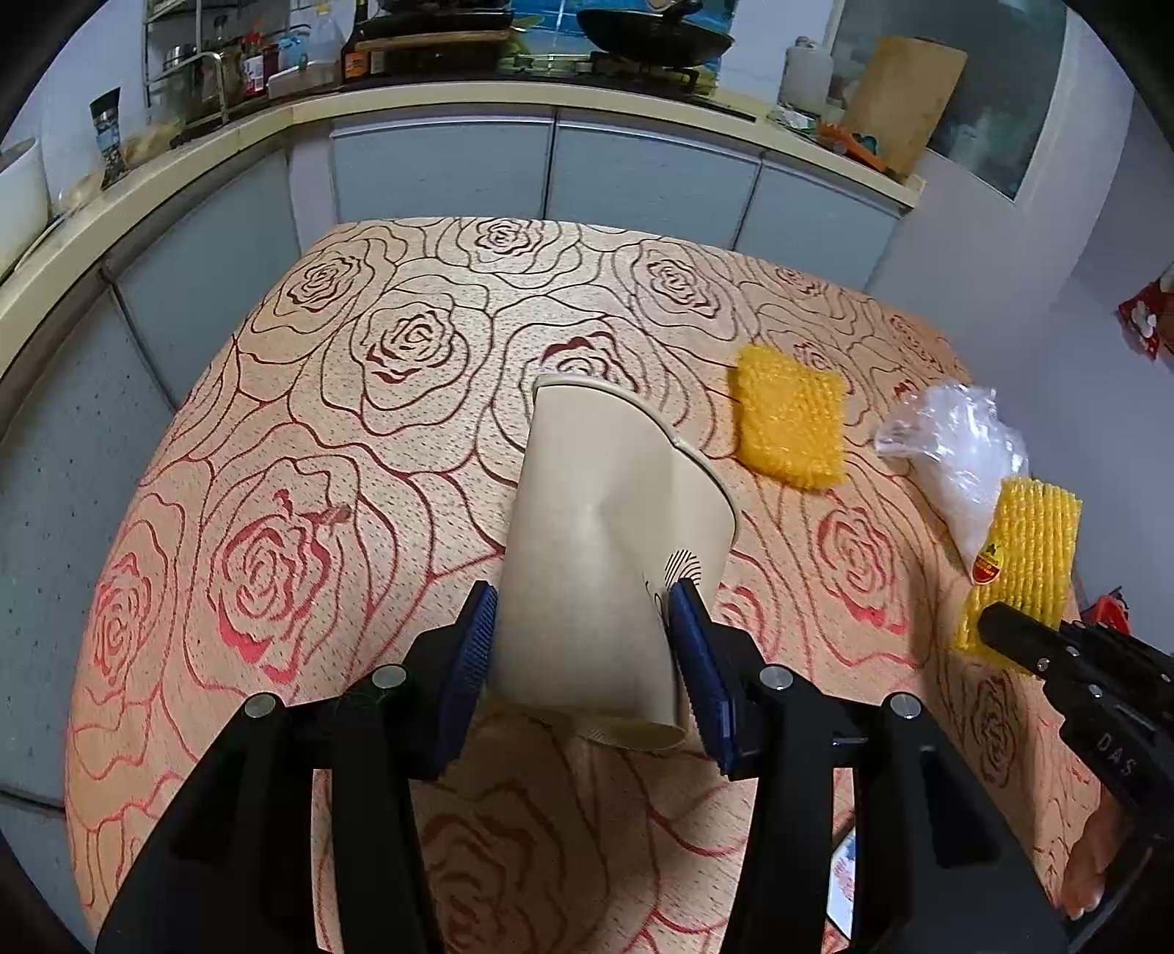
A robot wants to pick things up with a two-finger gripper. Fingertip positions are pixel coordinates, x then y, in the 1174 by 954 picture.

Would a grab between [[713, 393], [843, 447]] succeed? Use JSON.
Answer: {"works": true}

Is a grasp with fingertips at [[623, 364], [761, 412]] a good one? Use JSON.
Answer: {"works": false, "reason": "finger_hits_object"}

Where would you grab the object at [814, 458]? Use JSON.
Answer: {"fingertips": [[712, 384], [845, 430]]}

